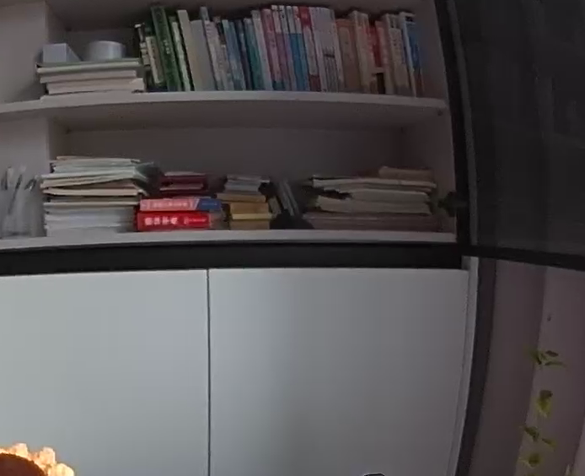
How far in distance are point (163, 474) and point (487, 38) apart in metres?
1.062

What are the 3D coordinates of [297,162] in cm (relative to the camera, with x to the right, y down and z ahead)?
(1.8, -18.5, 128.0)

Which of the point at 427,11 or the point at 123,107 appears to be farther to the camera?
the point at 427,11

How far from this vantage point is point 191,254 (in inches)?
36.83

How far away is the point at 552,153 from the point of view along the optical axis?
2.540 feet

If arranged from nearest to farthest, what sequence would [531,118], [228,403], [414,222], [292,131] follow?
1. [531,118]
2. [228,403]
3. [414,222]
4. [292,131]

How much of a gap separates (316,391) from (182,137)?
66.9 centimetres

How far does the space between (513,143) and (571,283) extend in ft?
0.852

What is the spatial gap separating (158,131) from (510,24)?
83.2cm

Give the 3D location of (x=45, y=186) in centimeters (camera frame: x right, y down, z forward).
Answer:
(-46.5, -11.2, 91.7)

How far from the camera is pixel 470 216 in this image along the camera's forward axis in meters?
1.024

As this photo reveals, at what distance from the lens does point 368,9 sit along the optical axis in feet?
3.792

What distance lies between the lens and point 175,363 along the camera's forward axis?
35.87 inches

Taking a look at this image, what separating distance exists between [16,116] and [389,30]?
2.755ft

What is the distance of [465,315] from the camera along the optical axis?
1.023 m

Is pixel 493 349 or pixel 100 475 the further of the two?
pixel 493 349

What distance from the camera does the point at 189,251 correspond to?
0.935 metres

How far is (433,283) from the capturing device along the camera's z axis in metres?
1.006

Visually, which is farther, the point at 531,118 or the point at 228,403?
the point at 228,403

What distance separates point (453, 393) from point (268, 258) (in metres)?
0.480

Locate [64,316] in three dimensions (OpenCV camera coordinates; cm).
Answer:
(-41.1, 13.7, 87.0)

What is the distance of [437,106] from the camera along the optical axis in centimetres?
104.0

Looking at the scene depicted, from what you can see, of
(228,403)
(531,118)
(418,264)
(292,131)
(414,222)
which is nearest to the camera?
(531,118)
